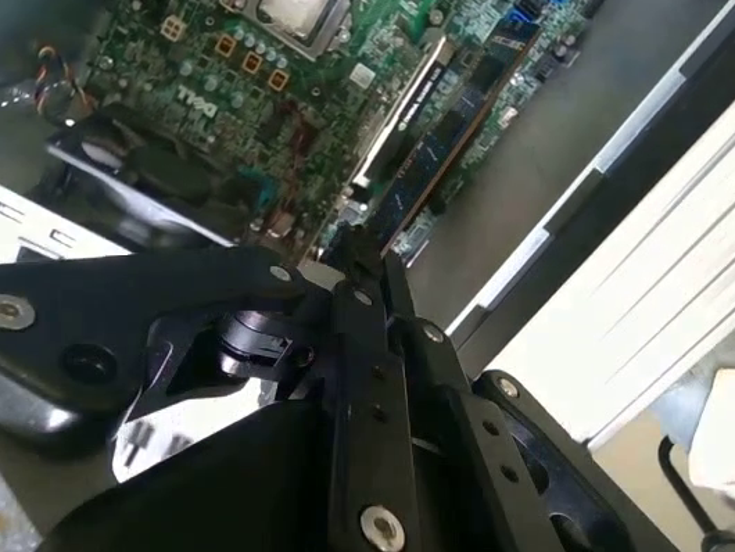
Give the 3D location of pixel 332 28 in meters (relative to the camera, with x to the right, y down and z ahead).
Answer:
(-0.022, -0.150, 0.334)

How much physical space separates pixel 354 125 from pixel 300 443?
301 millimetres

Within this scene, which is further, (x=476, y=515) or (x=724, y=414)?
(x=724, y=414)

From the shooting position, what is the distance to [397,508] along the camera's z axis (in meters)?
0.07

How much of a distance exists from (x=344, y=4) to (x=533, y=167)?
0.15 m

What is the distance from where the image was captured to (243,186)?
0.31 m

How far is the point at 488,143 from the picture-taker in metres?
0.38

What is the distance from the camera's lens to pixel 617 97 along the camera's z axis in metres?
0.28

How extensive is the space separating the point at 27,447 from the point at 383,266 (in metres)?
0.10

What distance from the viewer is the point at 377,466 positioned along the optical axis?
0.235 feet

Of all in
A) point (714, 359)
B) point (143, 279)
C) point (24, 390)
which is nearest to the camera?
point (24, 390)

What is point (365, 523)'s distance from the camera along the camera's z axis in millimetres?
63

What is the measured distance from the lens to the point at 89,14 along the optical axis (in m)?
0.32

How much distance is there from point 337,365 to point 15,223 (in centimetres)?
18.9

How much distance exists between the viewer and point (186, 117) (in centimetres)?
35.6

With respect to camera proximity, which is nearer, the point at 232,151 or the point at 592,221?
the point at 592,221

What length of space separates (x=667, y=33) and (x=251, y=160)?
0.816 feet

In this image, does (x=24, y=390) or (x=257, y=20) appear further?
(x=257, y=20)

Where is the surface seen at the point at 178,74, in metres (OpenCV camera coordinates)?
(-0.119, -0.127, 0.343)

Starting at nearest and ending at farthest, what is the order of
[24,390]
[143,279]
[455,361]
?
[24,390]
[143,279]
[455,361]

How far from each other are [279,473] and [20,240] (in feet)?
0.67

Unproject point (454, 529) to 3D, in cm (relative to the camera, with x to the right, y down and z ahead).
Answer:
(1.2, 3.5, 7.6)

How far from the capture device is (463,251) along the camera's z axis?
1.139ft
